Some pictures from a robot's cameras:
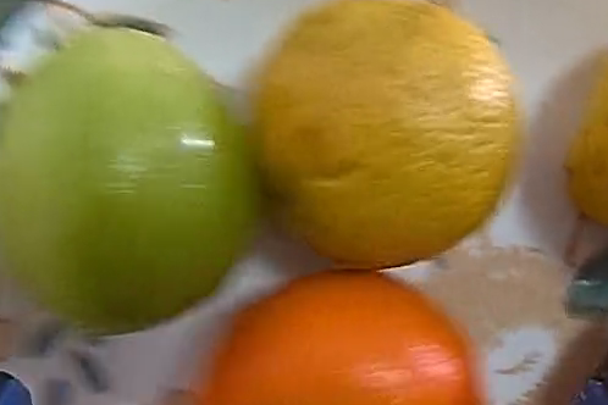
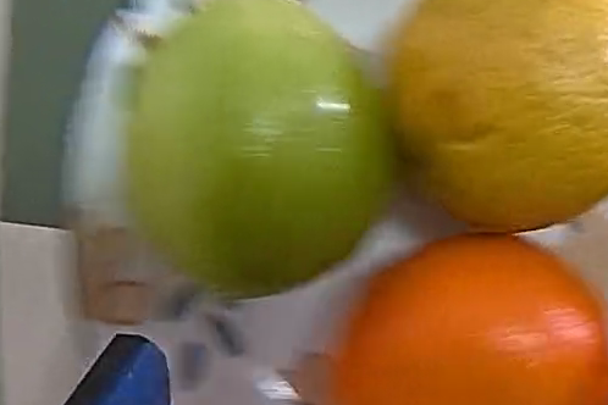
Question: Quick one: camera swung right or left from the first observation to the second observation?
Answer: left

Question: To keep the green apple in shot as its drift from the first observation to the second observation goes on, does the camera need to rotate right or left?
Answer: right

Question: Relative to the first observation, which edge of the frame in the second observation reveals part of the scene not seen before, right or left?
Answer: left

